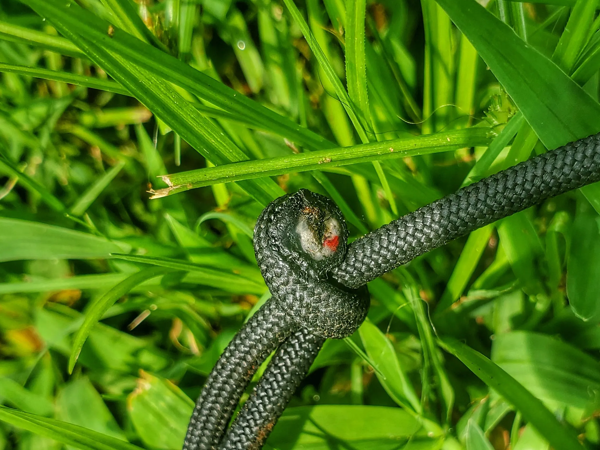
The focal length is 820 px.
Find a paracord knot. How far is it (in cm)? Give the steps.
Pixel: (308, 264)
Edge pixels: (282, 196), (338, 338)
Apparent size = √((338 − 282)² + (338 − 196)²) = 153 px
Real size ≈ 1.8 cm
Distance from the camera = focal length × real size / apparent size = 820 × 1.8 / 153 = 9.6 cm
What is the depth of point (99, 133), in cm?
13.3
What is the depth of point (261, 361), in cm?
10.6
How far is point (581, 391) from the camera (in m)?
0.106
